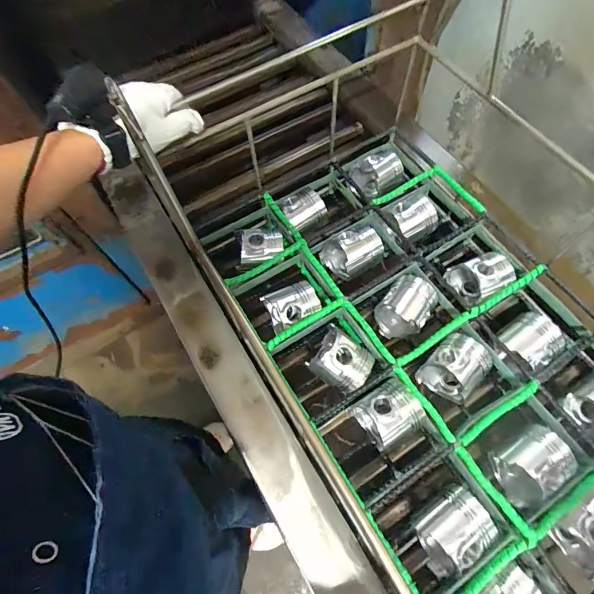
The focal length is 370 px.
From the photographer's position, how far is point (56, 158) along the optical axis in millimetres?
408

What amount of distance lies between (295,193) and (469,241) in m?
0.35

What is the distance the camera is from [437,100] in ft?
4.05

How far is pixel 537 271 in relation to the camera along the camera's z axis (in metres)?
0.60

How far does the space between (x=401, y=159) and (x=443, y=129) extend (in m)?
0.72

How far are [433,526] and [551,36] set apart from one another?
1156mm

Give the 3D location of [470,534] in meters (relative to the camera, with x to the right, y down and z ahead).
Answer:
(0.223, 0.306, 0.468)

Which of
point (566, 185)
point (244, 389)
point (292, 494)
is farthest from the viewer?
point (566, 185)

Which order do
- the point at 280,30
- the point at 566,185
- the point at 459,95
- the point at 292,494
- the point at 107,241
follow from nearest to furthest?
the point at 292,494 < the point at 107,241 < the point at 566,185 < the point at 280,30 < the point at 459,95

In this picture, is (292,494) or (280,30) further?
(280,30)

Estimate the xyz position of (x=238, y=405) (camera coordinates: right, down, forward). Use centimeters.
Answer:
(-9.1, 17.0, 57.5)

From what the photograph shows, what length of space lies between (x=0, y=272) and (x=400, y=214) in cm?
86.5

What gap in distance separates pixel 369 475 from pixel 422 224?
45.1 centimetres

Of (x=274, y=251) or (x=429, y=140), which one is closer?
(x=274, y=251)

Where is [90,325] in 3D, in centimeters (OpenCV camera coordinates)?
(-65.9, 9.1, 117.9)

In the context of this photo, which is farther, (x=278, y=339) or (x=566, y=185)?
(x=566, y=185)

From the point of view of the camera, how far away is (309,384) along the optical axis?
63.2cm

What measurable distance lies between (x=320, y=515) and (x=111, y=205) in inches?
27.86

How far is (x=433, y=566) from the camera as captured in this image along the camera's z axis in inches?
18.98

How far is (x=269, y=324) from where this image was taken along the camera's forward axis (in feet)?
2.19

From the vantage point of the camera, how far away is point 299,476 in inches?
21.39

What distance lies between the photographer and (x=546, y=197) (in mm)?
993

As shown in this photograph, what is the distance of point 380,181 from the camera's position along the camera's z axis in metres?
0.74
